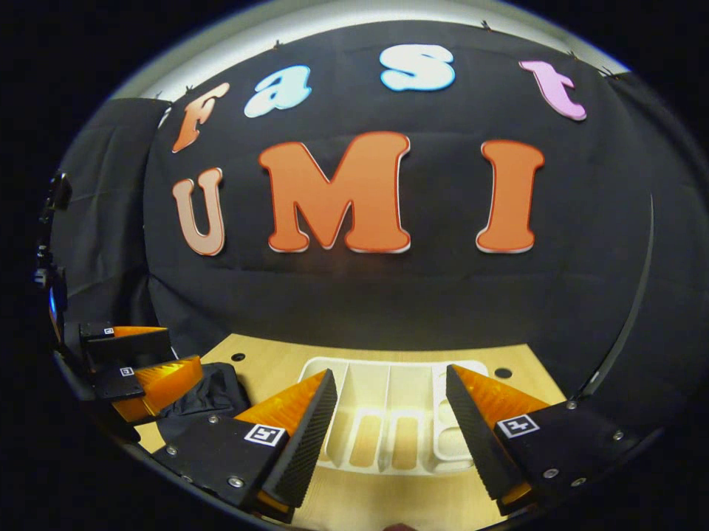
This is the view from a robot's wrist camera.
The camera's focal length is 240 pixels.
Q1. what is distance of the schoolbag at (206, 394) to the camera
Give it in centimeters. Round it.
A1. 39

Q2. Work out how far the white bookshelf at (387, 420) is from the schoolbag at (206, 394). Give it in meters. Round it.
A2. 0.42

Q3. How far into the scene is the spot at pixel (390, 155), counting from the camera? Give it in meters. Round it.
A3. 0.45

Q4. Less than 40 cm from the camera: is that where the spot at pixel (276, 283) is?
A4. No.

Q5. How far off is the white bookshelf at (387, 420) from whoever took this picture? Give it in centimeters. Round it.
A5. 40

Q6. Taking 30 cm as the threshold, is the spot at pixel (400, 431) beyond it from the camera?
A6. Yes.

